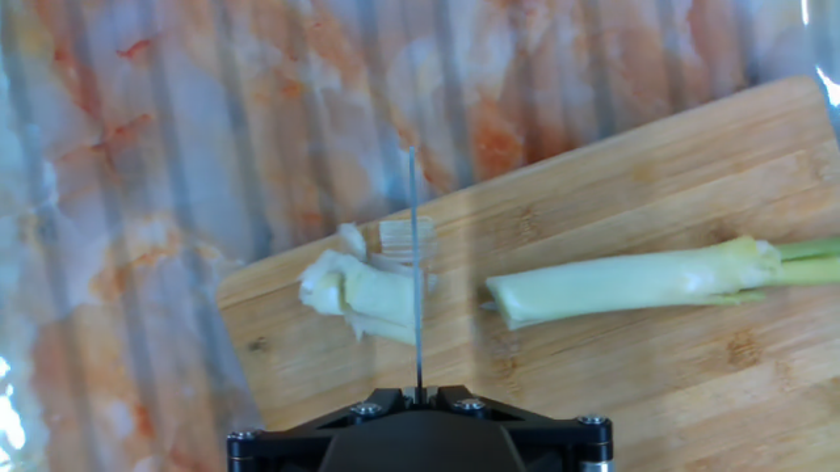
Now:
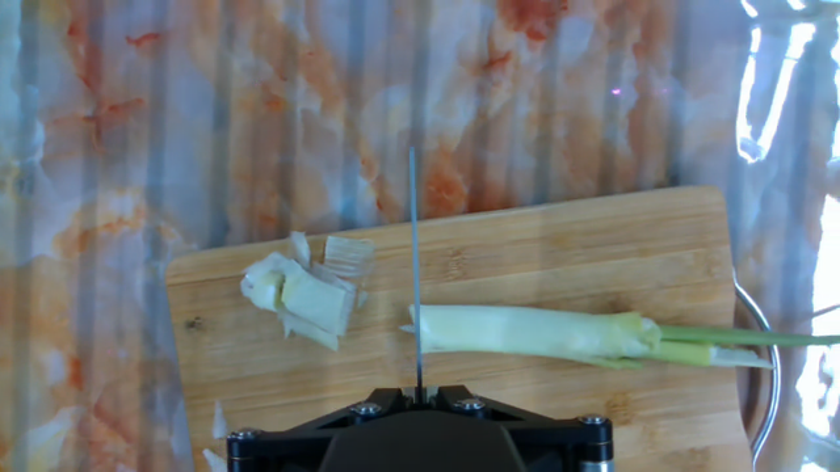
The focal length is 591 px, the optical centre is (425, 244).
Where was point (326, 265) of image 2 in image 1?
[385, 254]
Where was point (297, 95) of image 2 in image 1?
[312, 73]
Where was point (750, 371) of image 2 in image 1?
out of view
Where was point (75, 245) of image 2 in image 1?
[113, 286]
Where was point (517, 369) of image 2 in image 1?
[619, 326]
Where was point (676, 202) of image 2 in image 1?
[766, 102]
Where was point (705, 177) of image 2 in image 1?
[789, 68]
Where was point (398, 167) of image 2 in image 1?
[440, 130]
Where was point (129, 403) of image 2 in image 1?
[206, 441]
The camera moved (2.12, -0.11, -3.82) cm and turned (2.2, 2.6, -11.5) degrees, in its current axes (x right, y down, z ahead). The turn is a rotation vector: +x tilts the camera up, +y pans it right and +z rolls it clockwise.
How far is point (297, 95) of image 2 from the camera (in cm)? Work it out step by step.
Same point in image 1: (312, 73)
Lens distortion: small
With the camera's turn undone = (312, 73) rotated by (-2.2, -2.6, 11.5) degrees = (320, 74)
Parallax in x = 320 - 297 = 23 px
Pixels from centre = 320 - 425 = -105 px
Depth = (focal length · move right - pixels from centre · move ahead) / parallax = (591 · 2.12 - (-105) · (-3.82)) / 23 = (1252.92 - 401.1) / 23 = 851.82 / 23 = 37.0 cm
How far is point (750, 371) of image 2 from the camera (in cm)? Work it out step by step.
Same point in image 1: out of view, so can't triangulate
Depth by eye ≈ 37.4 cm
